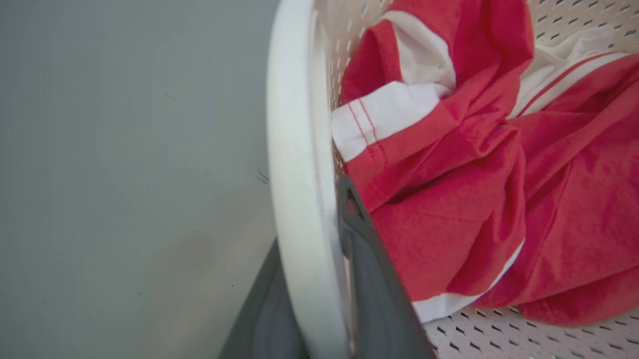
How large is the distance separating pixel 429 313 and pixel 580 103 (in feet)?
0.501

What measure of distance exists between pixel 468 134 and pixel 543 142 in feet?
0.190

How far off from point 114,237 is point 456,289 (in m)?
0.260

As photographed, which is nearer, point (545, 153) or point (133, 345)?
point (545, 153)

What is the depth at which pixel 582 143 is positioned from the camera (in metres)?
0.121

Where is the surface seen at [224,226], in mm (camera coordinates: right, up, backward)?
(-80, -47, -207)

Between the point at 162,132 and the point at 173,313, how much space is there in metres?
0.155

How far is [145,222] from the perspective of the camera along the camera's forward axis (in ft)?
0.673

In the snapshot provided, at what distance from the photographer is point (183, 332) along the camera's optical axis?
0.198 meters

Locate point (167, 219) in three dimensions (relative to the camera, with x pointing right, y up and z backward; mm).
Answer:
(-130, -41, -206)

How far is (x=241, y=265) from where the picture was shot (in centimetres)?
20.3

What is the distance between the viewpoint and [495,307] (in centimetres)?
13.6

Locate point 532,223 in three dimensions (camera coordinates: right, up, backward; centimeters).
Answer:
(11.0, -2.7, -12.1)

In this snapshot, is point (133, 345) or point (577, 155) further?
point (133, 345)

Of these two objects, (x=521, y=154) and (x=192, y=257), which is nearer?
(x=521, y=154)

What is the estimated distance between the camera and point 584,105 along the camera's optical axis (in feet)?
0.442

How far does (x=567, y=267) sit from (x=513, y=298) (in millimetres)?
30

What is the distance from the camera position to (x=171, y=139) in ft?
0.691

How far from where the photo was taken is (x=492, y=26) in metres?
0.123

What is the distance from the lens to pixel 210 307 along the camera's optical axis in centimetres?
20.1

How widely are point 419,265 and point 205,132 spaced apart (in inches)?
7.64
